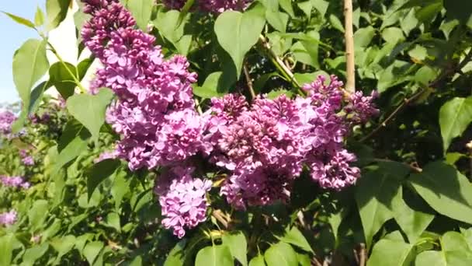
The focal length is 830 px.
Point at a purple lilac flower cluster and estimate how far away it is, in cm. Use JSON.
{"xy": [287, 141], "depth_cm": 59.2}
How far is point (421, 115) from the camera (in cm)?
82.5
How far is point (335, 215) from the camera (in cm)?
67.1
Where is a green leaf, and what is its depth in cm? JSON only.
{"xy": [378, 197], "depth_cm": 62.8}
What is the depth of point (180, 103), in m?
0.617
